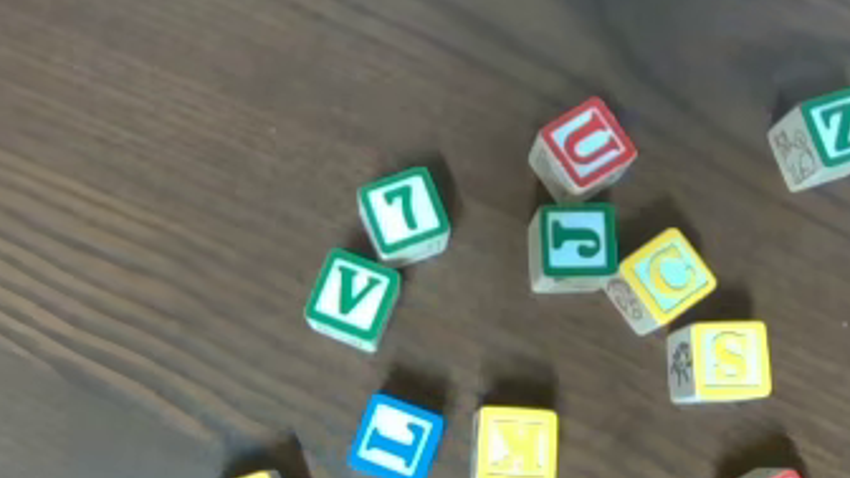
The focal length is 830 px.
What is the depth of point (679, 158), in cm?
36.2
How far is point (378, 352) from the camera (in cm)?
35.0
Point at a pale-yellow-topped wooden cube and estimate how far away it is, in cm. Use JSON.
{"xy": [714, 347], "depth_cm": 32.1}
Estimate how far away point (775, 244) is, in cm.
35.7
